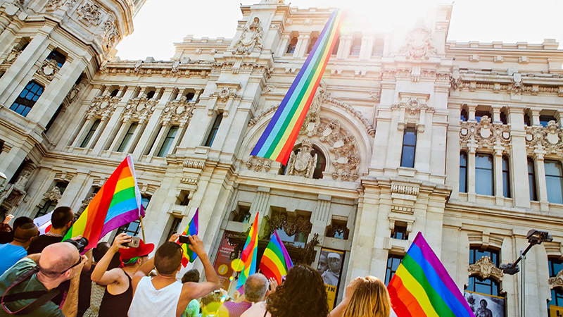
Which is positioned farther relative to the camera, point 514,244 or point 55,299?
point 514,244

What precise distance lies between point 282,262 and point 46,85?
22323 mm

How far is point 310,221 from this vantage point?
17.9 m

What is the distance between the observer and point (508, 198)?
1727cm

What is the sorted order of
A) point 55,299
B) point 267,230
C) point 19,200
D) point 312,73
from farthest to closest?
point 19,200
point 267,230
point 312,73
point 55,299

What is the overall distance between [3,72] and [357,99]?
2326 cm

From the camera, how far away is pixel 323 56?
15234mm

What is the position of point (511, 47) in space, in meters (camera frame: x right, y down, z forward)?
(14.78, -7.13, 23.84)

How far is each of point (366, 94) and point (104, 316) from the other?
18.7m

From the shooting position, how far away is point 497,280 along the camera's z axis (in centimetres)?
1551

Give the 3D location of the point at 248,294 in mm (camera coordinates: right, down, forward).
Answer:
(-510, 2066, 5652)

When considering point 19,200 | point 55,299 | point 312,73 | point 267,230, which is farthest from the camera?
point 19,200

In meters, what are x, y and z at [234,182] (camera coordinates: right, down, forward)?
(-2.50, 1.30, 19.81)

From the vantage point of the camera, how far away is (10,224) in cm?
2250

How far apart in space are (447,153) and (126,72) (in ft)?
76.9

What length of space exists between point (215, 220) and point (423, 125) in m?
11.3

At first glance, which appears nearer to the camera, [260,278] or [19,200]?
[260,278]

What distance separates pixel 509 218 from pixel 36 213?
2660 cm

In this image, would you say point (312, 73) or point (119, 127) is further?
point (119, 127)

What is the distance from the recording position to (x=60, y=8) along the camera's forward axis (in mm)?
27078

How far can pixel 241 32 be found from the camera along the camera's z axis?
2588cm

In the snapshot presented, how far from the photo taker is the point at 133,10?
1241 inches

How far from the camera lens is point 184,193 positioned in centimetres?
1964
